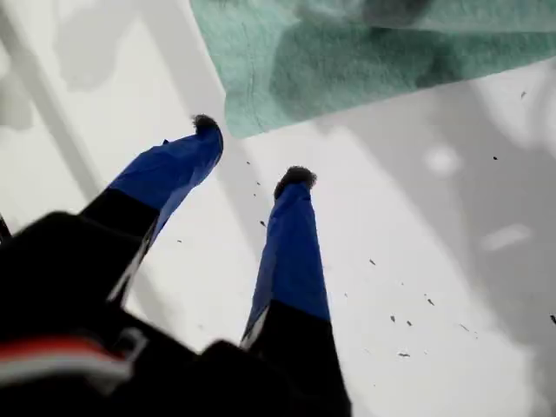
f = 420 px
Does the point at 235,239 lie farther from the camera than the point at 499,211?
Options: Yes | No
Yes
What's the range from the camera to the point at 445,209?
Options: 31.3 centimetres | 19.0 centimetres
19.0 centimetres
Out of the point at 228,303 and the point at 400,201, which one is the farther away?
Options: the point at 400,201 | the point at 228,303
the point at 228,303
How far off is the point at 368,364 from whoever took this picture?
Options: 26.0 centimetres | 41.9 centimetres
26.0 centimetres
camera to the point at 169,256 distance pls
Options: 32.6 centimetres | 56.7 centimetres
32.6 centimetres
